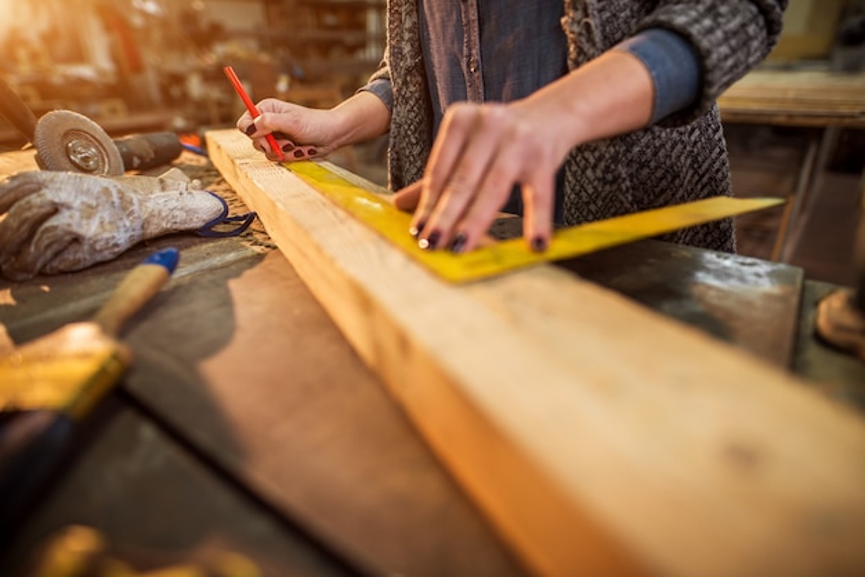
What's the biggest dimension of the grinding disc near (75, 145), in cm?

11.7

Width across the red pencil near (252, 108), please. Answer in cm.

0.9

In terms of depth, which comes first from the camera: the red pencil near (252, 108) or the shirt cuff near (668, 69)?

shirt cuff

What is the distance between the camera and the grinding disc near (75, 145), in cm?

65.6

how far away is the shirt cuff near (668, 69) from the red pencil near (252, 108)
Answer in cm.

47.5

